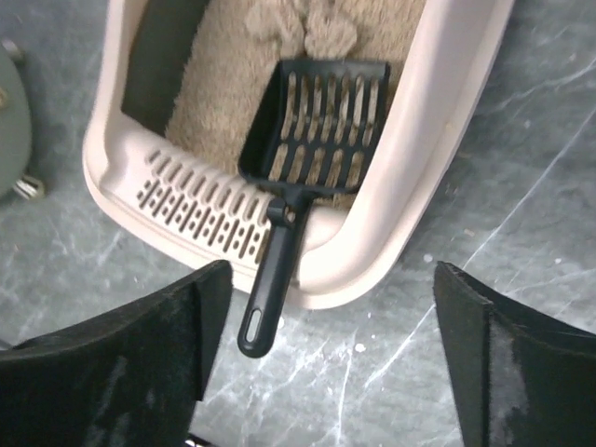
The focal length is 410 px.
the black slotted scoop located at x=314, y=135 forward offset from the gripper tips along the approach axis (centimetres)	18.6
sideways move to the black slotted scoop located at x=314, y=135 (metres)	left: 0.022
